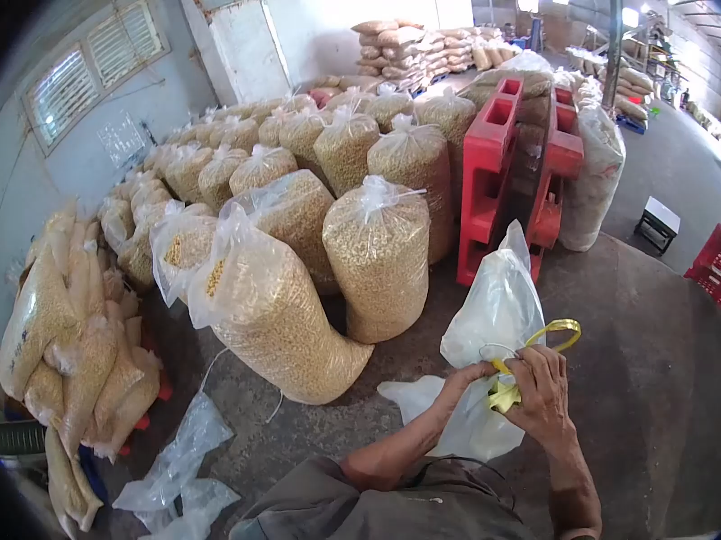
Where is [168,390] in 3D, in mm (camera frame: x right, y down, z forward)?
(-1611, 976, 1728)

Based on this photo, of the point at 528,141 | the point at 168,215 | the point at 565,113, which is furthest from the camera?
the point at 528,141

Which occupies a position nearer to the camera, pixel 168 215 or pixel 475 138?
pixel 475 138

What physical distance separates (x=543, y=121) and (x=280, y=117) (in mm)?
2156

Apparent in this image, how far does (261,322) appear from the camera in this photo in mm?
819

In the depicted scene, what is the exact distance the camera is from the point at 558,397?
27.6 cm

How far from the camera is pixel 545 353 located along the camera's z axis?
295mm

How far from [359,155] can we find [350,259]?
84.2 centimetres

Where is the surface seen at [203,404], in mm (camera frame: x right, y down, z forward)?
(-1098, 908, 1516)

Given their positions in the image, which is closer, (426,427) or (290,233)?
(426,427)

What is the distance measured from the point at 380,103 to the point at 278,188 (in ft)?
3.25

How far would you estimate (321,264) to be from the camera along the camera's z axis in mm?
1419

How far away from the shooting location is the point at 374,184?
102.2cm

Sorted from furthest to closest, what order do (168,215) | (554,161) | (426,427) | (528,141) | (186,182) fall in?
(186,182) > (528,141) > (168,215) > (554,161) > (426,427)

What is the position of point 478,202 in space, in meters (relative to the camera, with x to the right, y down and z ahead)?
(0.580, -0.339, 1.267)

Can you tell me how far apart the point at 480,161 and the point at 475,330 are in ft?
2.62

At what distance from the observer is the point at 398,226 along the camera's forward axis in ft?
3.30

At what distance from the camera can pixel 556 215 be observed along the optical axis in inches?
42.85

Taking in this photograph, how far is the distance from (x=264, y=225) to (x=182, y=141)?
2.98 metres

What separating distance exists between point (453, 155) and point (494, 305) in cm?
145.6

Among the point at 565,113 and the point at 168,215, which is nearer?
the point at 565,113

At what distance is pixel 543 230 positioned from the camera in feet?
3.59

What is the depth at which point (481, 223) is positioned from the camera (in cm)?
117.0
